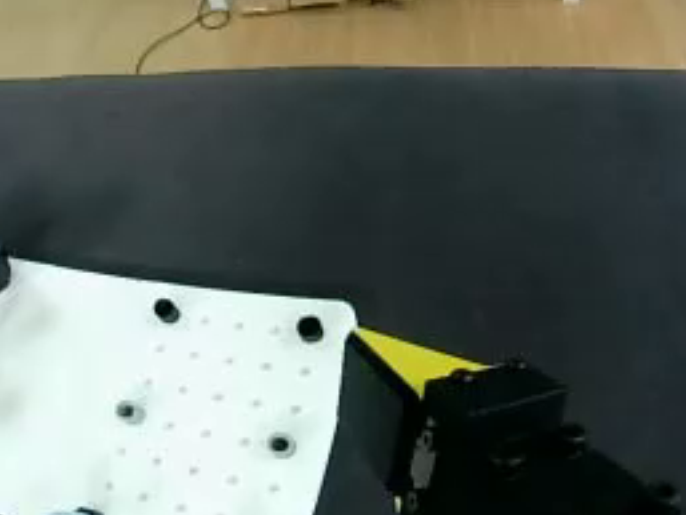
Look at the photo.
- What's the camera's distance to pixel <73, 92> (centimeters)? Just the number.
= 42.4
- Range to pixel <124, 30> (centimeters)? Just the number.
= 173.8
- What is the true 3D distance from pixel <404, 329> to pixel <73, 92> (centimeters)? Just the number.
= 34.1
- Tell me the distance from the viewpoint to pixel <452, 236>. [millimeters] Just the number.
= 311
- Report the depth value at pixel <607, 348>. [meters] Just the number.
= 0.266
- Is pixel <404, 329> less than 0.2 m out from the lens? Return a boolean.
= False
